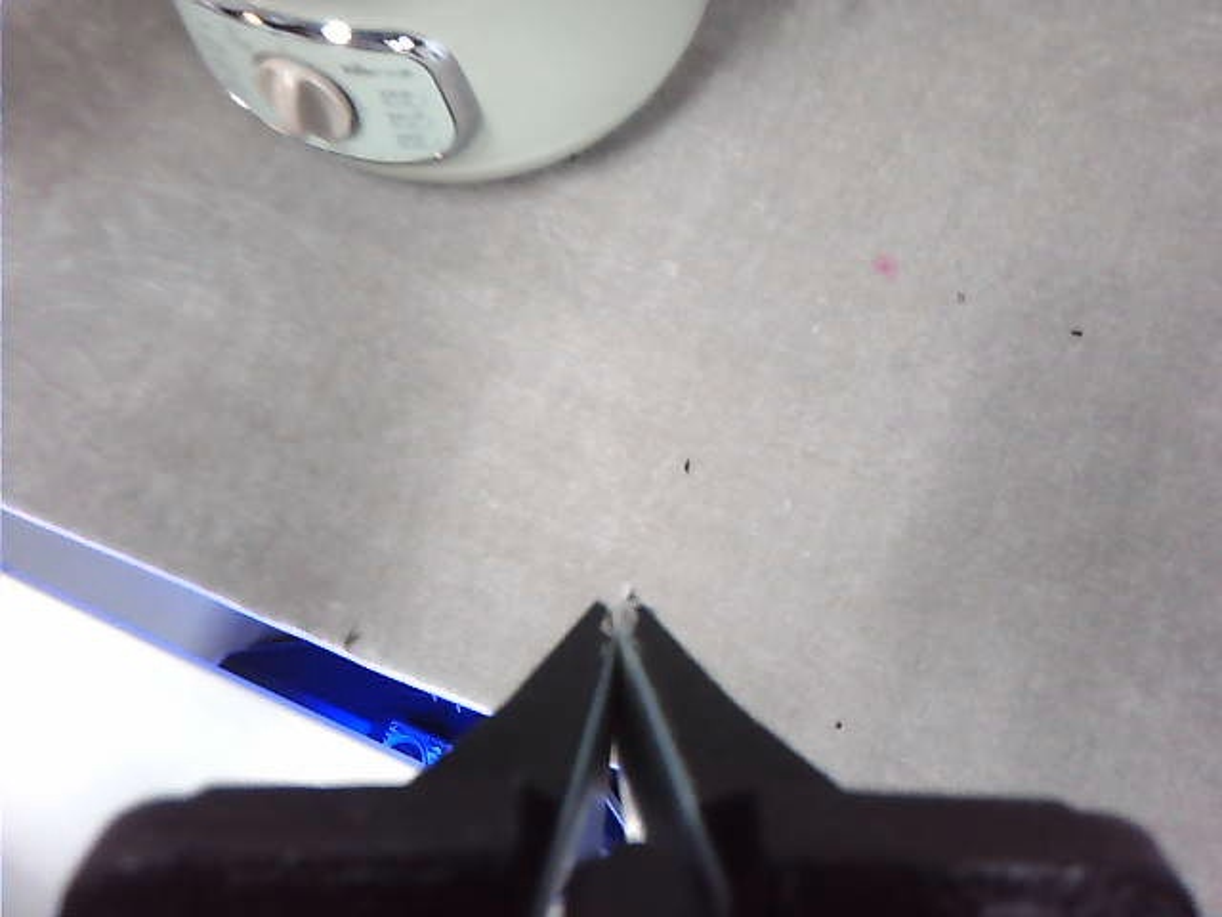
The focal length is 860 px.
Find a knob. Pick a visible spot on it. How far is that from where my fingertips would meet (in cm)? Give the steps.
Where the fingertips would meet: at (633, 662), depth ≈ 12.3 cm
Knob: at (312, 106), depth ≈ 33.1 cm
Ahead = object depth − fingertip depth = 33.1 − 12.3 = 20.8 cm
Right of the fingertips ≈ -12.1 cm
Down from the fingertips ≈ -16.3 cm
Straight-line distance = √(ahead² + right² + down²) = √(20.8² + (-12.1)² + (-16.3)²) = 29.1 cm
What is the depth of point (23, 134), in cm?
43.5
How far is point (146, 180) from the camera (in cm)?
42.7
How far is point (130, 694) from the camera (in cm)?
39.2
